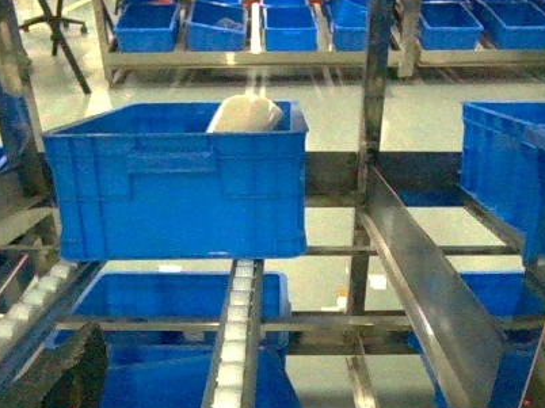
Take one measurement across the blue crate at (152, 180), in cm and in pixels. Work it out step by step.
True size ≈ 30.0 cm
Edge pixels: (55, 182), (304, 179)
Apparent size = √((304 − 55)² + (182 − 179)²) = 249 px
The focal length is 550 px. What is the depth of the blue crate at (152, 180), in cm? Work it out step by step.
Distance from the camera = focal length × true size / apparent size = 550 × 30.0 / 249 = 66.3 cm
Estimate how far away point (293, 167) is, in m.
0.656
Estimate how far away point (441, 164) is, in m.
1.078
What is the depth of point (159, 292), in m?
1.266
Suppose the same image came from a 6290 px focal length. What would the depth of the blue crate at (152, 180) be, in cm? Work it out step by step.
Distance from the camera = focal length × true size / apparent size = 6290 × 30.0 / 249 = 757.8 cm
